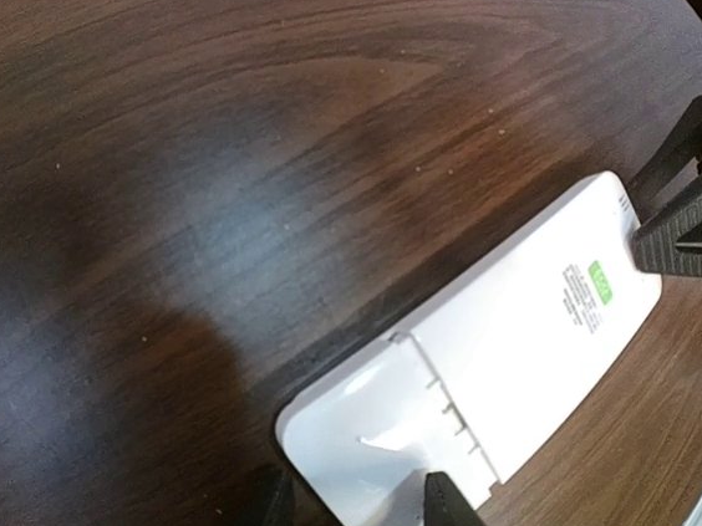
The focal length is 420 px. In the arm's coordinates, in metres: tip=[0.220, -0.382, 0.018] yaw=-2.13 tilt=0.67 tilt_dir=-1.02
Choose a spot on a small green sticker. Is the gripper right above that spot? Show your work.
Small green sticker: at (599, 279)
Where the gripper would land: (358, 490)
Offset right in the image ~ 0.078 m
Offset up in the image ~ 0.056 m
Image right, in the arm's axes = (cos(yaw), sin(yaw)) = (cos(-2.13), sin(-2.13)) = (-0.531, -0.848)
Image up, in the arm's axes = (-sin(yaw), cos(yaw)) = (0.848, -0.531)
Move = offset right * image right + offset up * image up = 0.078 * (-0.531, -0.848) + 0.056 * (0.848, -0.531) = (0.006, -0.096) m
New position = tip + move = (0.220, -0.382) + (0.006, -0.096) = (0.226, -0.478) m
Distance to move = sqrt(0.006**2 + (-0.096)**2) = 0.096 m
Lined up (within 0.02 m)? 0.096 >= 0.02, so no
